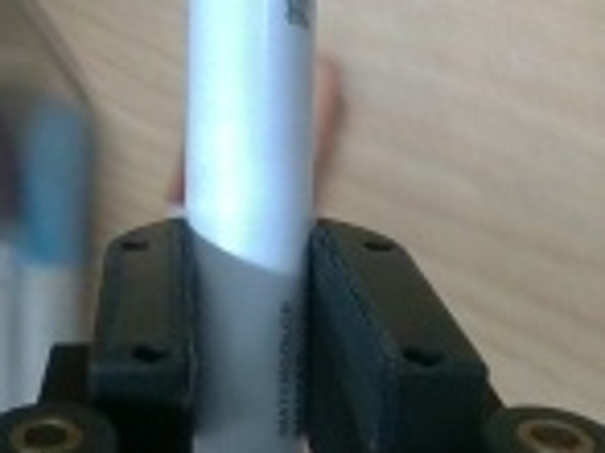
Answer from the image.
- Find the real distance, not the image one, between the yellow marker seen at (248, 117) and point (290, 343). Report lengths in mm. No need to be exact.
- Around 26mm, point to point.
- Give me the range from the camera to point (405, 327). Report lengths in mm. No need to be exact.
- 83mm from the camera.
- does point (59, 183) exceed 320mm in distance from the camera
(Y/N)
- N
